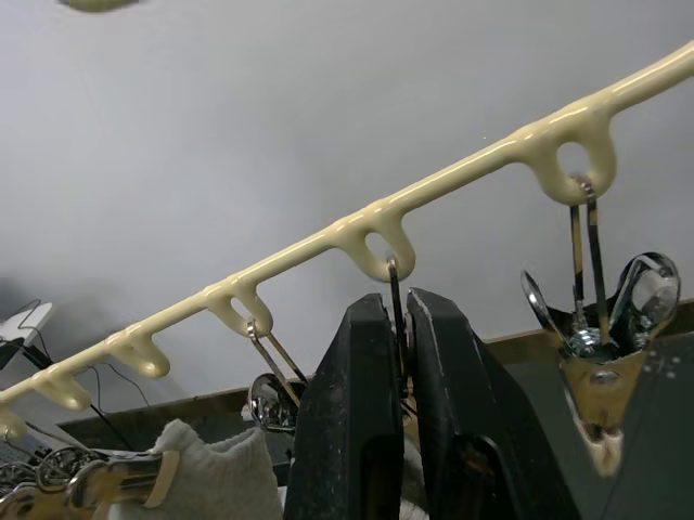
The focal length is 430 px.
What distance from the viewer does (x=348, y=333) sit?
0.264ft

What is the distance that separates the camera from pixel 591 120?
10.2cm

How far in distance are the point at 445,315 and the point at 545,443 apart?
0.095 feet

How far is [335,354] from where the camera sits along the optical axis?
0.08 meters

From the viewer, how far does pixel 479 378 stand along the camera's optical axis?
0.224ft

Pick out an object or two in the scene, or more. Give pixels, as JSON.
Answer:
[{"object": "metal clip", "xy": [395, 291]}, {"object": "empty clip", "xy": [614, 325]}]

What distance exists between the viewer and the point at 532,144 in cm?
10.7

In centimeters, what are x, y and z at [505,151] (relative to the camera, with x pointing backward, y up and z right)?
(-10.9, 2.7, 4.0)

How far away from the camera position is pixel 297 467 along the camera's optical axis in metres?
0.06

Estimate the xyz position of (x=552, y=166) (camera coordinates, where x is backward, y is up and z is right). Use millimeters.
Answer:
(-109, 24, 52)

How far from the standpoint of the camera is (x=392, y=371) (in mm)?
71

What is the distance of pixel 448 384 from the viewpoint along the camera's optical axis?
0.07m
